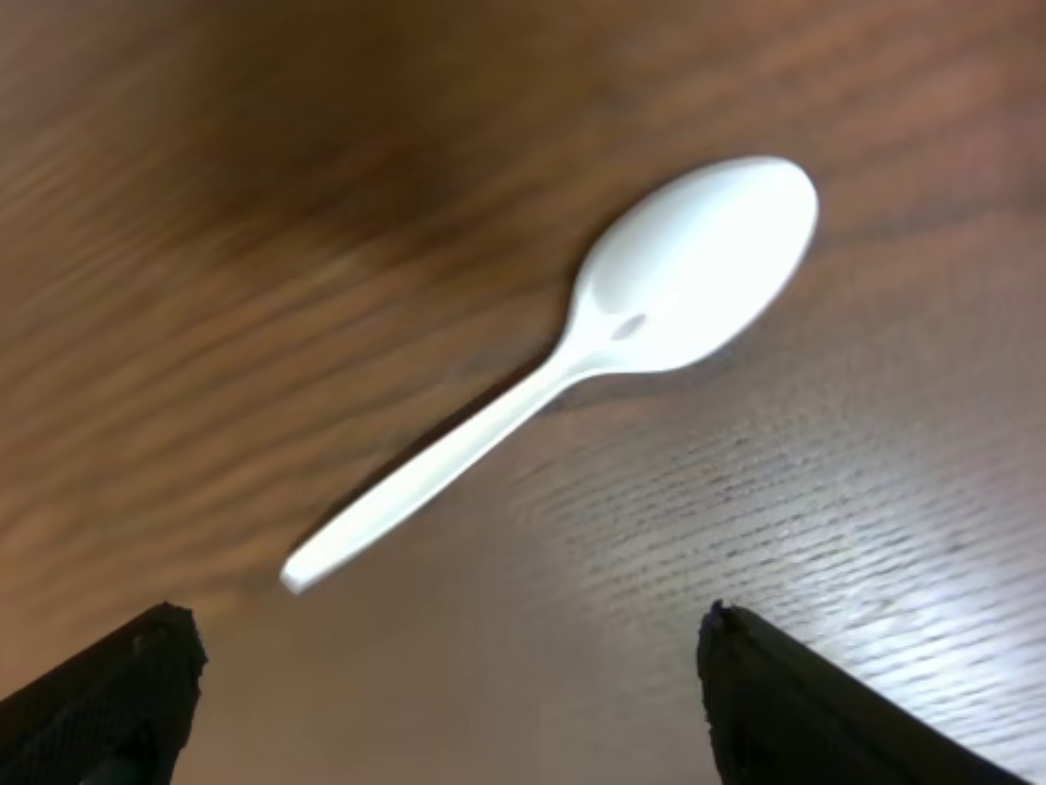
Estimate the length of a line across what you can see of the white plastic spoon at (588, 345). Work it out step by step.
True size ≈ 17.1 cm
Endpoints: (286, 581), (806, 177)
Apparent size = √((806 - 286)² + (581 - 177)²) = 658 px
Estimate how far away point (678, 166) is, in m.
0.163
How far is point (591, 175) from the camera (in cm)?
16.7
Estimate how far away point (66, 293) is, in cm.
20.0
